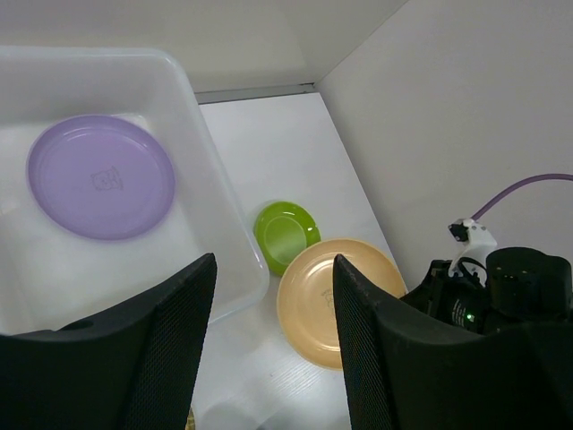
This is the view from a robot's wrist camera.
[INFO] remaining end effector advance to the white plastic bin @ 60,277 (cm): 15.0
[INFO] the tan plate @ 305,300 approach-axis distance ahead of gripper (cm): 17.0
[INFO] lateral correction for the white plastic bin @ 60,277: left
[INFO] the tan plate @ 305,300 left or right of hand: right
